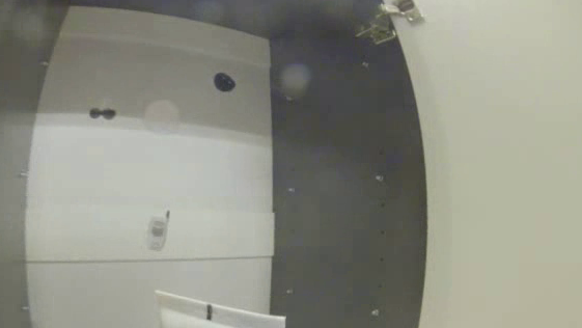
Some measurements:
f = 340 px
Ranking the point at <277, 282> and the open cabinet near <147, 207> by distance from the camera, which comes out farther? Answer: It would be the point at <277, 282>.
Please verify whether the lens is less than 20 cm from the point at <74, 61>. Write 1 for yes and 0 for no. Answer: 0
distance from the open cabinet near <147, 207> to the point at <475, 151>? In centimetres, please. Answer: Around 38 cm.
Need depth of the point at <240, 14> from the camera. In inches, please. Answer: 19 in or so.
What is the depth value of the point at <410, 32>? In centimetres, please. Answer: Depth: 33 cm.
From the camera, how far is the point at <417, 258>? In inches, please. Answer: It's roughly 12 in from the lens.
